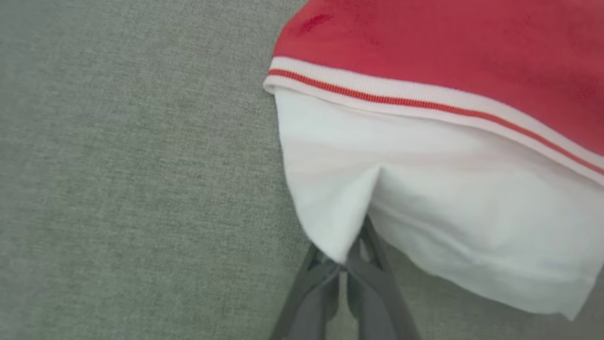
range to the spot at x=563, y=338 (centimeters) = 11.3
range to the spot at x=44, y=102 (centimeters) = 13.9
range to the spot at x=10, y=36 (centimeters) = 15.4
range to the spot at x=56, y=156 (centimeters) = 12.9
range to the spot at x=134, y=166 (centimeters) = 13.0
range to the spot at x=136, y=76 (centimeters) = 14.9
